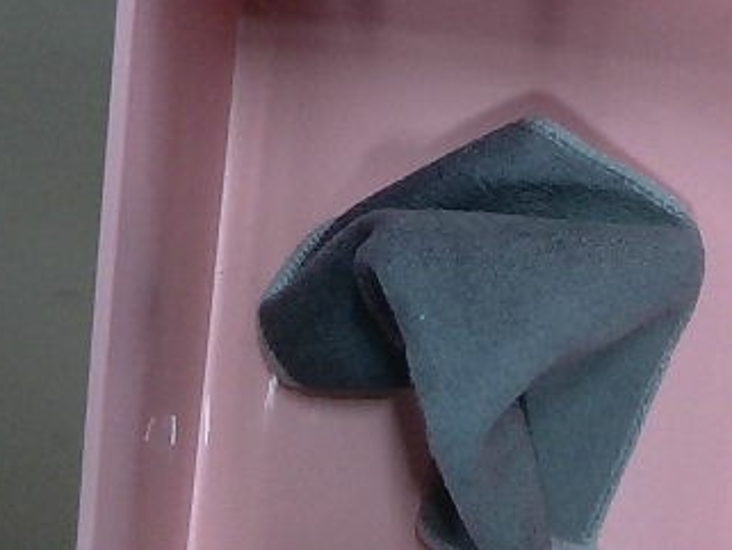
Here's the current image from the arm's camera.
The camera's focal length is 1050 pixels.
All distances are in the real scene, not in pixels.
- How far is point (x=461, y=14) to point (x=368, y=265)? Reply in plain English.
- The Euclidean distance from point (x=461, y=14) to point (x=368, y=265) measures 102 mm.
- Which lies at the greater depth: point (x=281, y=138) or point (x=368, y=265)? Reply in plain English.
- Ranking point (x=281, y=138) and point (x=368, y=265) by depth, the farther comes out as point (x=281, y=138).
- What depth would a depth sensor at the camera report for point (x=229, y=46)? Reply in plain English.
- In this image, the depth of point (x=229, y=46) is roughly 364 mm.
